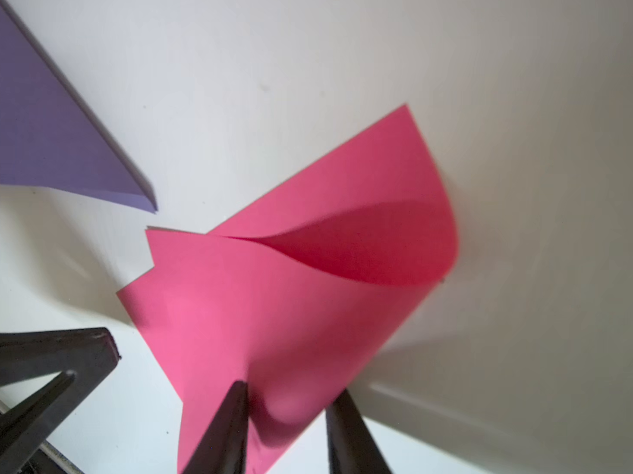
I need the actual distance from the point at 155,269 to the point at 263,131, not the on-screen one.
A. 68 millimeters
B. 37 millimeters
A. 68 millimeters
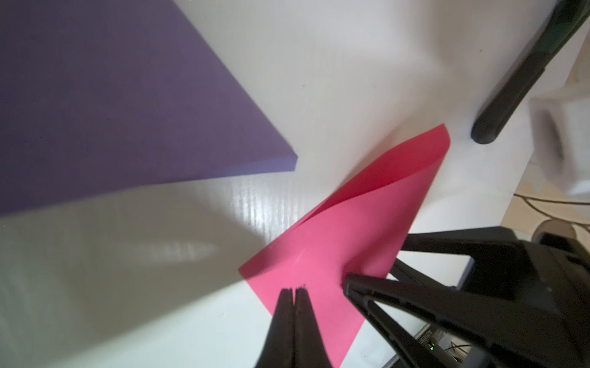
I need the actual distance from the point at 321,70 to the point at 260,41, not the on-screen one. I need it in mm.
27 millimeters
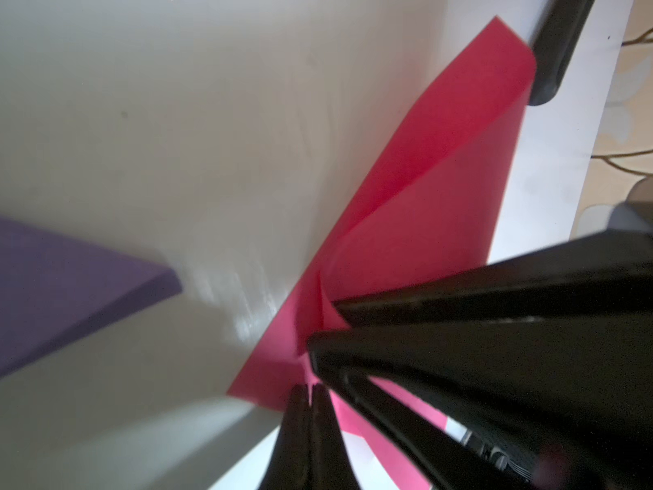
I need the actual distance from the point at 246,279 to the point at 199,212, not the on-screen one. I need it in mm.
21 millimeters
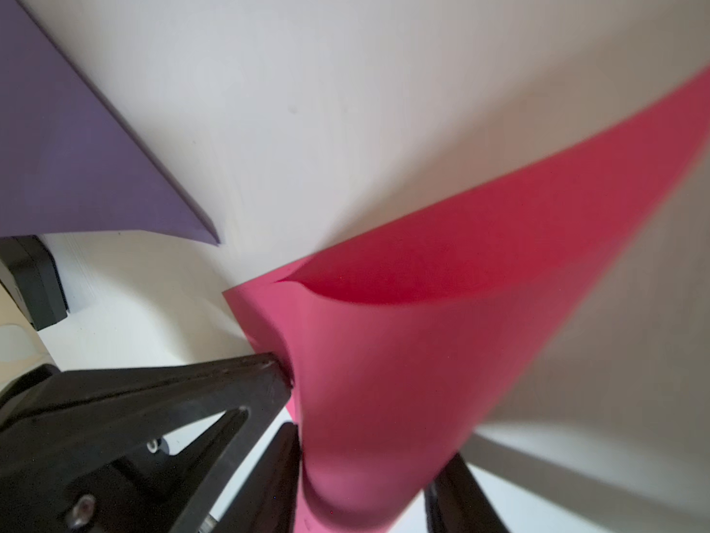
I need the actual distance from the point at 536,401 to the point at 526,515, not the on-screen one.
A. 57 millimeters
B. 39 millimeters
B. 39 millimeters
